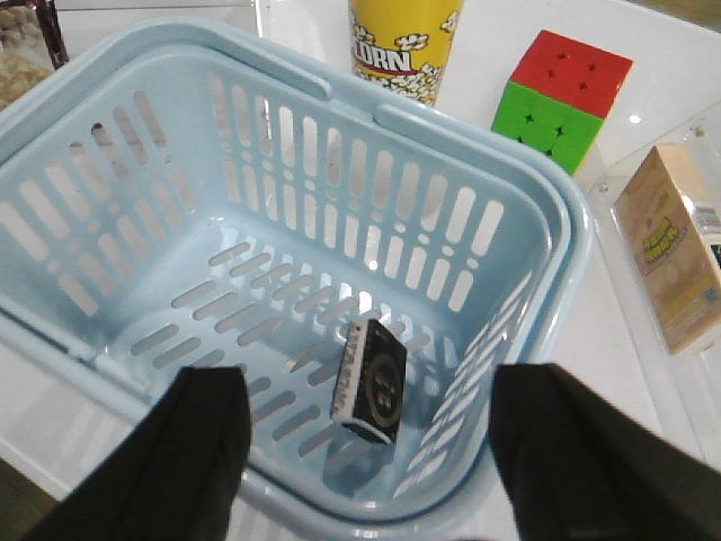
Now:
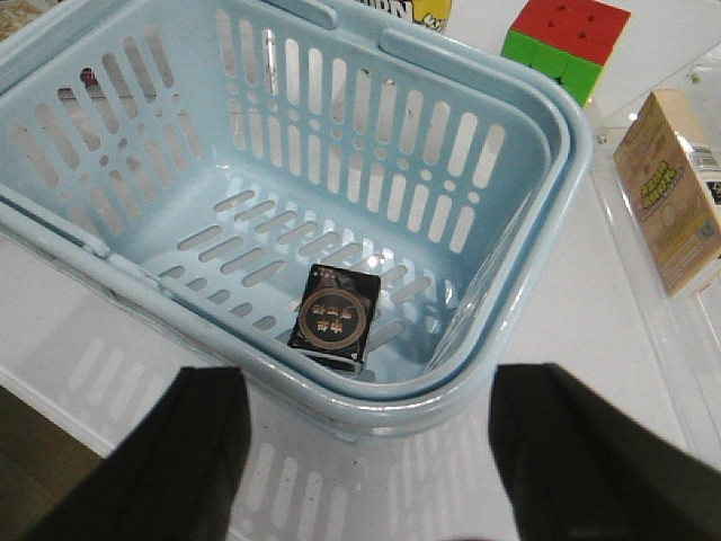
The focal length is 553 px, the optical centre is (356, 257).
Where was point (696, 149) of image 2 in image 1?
[700, 209]
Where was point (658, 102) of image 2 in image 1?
[660, 157]
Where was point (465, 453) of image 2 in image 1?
[464, 526]
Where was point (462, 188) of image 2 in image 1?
[461, 254]
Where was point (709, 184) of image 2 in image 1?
[713, 247]
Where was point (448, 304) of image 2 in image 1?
[447, 364]
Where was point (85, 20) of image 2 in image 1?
[73, 94]
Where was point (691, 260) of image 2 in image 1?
[694, 323]
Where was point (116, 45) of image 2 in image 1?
[105, 115]
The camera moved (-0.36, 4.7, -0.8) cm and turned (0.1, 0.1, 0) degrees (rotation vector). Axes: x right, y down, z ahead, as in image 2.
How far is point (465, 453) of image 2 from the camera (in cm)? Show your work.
Same point in image 1: (464, 526)
Lens distortion: small
With the camera's turn undone = (464, 526) rotated by (-0.1, -0.1, 0) degrees = (463, 527)
Parallax in y = 527 - 453 = 74 px
Pixels from centre = 527 - 257 = 270 px
Depth = (focal length * move down - pixels from centre * move ahead) / parallax = (553 * 4.7 - 270 * (-0.8)) / 74 = (2599.1 - (-216)) / 74 = 2815.1 / 74 = 38.0 cm
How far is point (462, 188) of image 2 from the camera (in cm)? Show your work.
Same point in image 1: (461, 254)
Lens distortion: small
With the camera's turn undone = (461, 254) rotated by (-0.1, -0.1, 0) degrees = (460, 255)
Parallax in y = 255 - 188 = 67 px
Pixels from centre = 255 - 257 = -2 px
Depth = (focal length * move down - pixels from centre * move ahead) / parallax = (553 * 4.7 - (-2) * (-0.8)) / 67 = (2599.1 - 1.6) / 67 = 2597.5 / 67 = 38.8 cm
